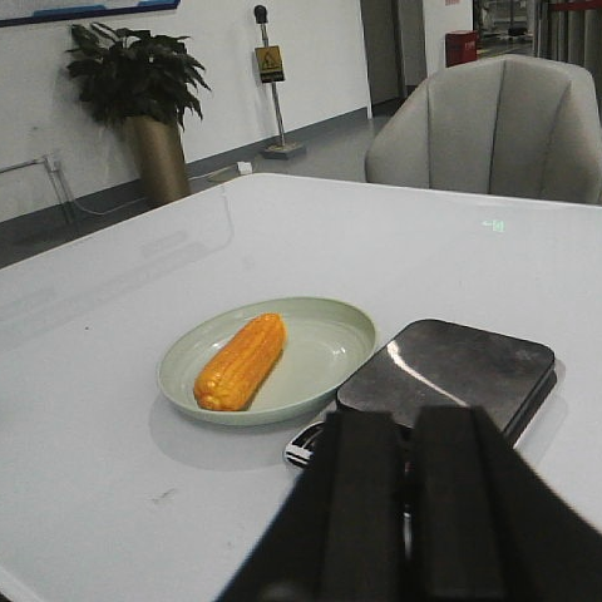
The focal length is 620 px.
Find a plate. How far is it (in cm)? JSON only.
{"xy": [329, 332], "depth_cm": 61.3}
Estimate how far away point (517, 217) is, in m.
0.886
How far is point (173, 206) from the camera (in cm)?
109.2
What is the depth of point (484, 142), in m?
1.270
